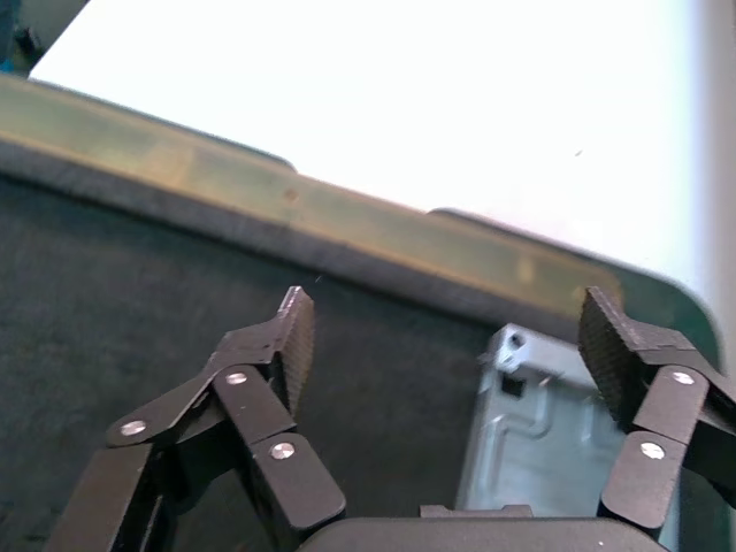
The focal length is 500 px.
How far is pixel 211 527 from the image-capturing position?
0.222 m

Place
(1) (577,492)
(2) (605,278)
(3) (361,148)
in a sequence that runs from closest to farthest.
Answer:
(1) (577,492)
(2) (605,278)
(3) (361,148)

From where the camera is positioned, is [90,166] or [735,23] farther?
[735,23]

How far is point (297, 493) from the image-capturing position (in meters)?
0.077

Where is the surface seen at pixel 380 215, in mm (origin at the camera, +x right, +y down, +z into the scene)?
(8, -36, 296)

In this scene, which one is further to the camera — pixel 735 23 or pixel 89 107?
pixel 735 23

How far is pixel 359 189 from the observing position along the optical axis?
1.120ft

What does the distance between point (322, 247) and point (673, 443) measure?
0.216m

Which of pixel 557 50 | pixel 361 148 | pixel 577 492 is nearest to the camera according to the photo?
pixel 577 492

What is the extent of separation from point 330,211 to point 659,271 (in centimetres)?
23.2

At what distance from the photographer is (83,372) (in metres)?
0.241

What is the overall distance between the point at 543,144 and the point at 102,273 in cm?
31.3

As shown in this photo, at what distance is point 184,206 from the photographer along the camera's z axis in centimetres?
27.8

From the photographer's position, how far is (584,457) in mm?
249

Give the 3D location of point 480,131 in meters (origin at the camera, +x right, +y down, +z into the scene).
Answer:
(0.087, -0.112, 0.383)

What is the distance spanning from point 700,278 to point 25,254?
412mm

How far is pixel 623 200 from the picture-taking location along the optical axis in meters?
0.365

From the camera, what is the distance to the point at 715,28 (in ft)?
1.599

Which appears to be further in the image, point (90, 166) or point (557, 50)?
point (557, 50)

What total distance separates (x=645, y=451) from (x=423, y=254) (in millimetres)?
213

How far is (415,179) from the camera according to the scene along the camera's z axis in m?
0.351

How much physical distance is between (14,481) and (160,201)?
142 mm

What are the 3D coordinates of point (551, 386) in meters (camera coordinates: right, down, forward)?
(0.098, 0.059, 0.260)
